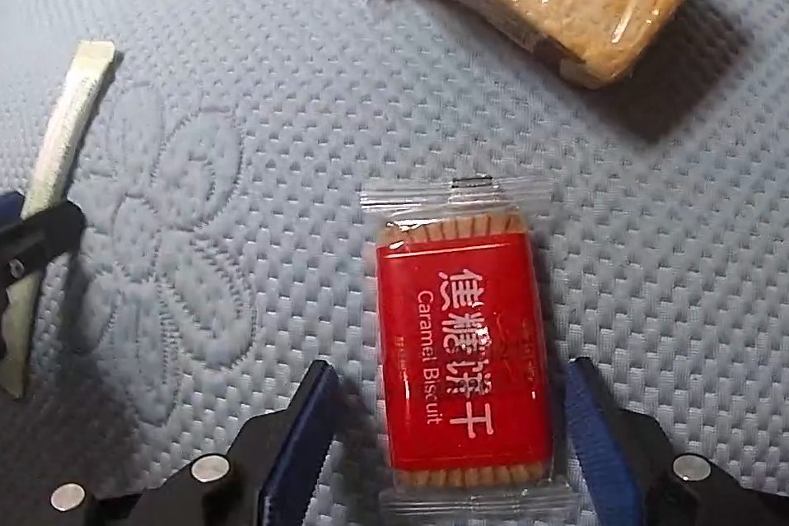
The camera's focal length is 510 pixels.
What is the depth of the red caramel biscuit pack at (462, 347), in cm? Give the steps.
Physical span ≈ 3.4 cm
Endpoints: (380, 354), (544, 342)
Span in pixels = √((544 - 380)² + (354 - 342)²) = 164 px
Distance from the camera = focal length × physical span / span in pixels = 510 × 3.4 / 164 = 10.6 cm
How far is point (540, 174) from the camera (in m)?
0.116
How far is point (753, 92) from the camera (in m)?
0.112
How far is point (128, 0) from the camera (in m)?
0.147
